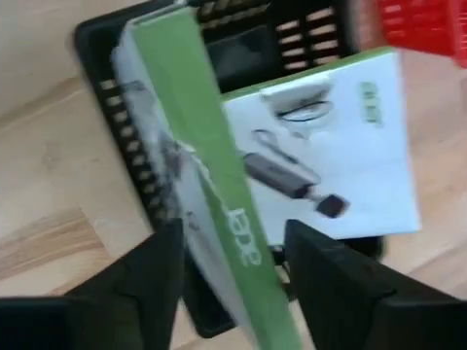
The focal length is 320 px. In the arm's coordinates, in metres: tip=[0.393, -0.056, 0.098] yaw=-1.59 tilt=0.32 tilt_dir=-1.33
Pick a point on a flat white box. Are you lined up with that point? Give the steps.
Flat white box: at (332, 166)
Spot straight below the gripper: (182, 175)
Offset right in the picture ≈ 0.053 m
Offset up in the picture ≈ 0.016 m
Picture right, in the arm's axes = (cos(yaw), sin(yaw)) = (cos(-1.59), sin(-1.59)) = (-0.019, -1.000)
Picture up, in the arm's axes = (-sin(yaw), cos(yaw)) = (1.000, -0.019)
Move = offset right * picture right + offset up * picture up = 0.053 * (-0.019, -1.000) + 0.016 * (1.000, -0.019) = (0.015, -0.053) m
Goal = tip + move = (0.393, -0.056) + (0.015, -0.053) = (0.408, -0.109) m
Length of the move = sqrt(0.015^2 + (-0.053)^2) = 0.055 m
Lined up (within 0.02 m)? 0.055 >= 0.02, so no
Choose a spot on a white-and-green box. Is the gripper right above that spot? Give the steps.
White-and-green box: at (214, 194)
Spot straight below the gripper: (182, 175)
Offset right in the picture ≈ -0.009 m (as if seen from straight overhead; perspective puts the point's pixel right of the landing spot)
Offset up in the picture ≈ 0.017 m (as if seen from straight overhead; perspective puts the point's pixel below the landing spot)
Picture right, in the arm's axes = (cos(yaw), sin(yaw)) = (cos(-1.59), sin(-1.59)) = (-0.019, -1.000)
Picture up, in the arm's axes = (-sin(yaw), cos(yaw)) = (1.000, -0.019)
Move = offset right * picture right + offset up * picture up = -0.009 * (-0.019, -1.000) + 0.017 * (1.000, -0.019) = (0.017, 0.009) m
Goal = tip + move = (0.393, -0.056) + (0.017, 0.009) = (0.410, -0.047) m
Length of the move = sqrt(0.017^2 + 0.009^2) = 0.019 m
Lined up (within 0.02 m)? 0.019 < 0.02, so yes
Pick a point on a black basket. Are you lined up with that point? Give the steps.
Black basket: at (103, 58)
Spot straight below the gripper: (182, 175)
Offset right in the picture ≈ -0.039 m
Offset up in the picture ≈ 0.059 m
Picture right, in the arm's axes = (cos(yaw), sin(yaw)) = (cos(-1.59), sin(-1.59)) = (-0.019, -1.000)
Picture up, in the arm's axes = (-sin(yaw), cos(yaw)) = (1.000, -0.019)
Move = offset right * picture right + offset up * picture up = -0.039 * (-0.019, -1.000) + 0.059 * (1.000, -0.019) = (0.060, 0.038) m
Goal = tip + move = (0.393, -0.056) + (0.060, 0.038) = (0.453, -0.018) m
Length of the move = sqrt(0.060^2 + 0.038^2) = 0.071 m
Lined up (within 0.02 m)? 0.071 >= 0.02, so no
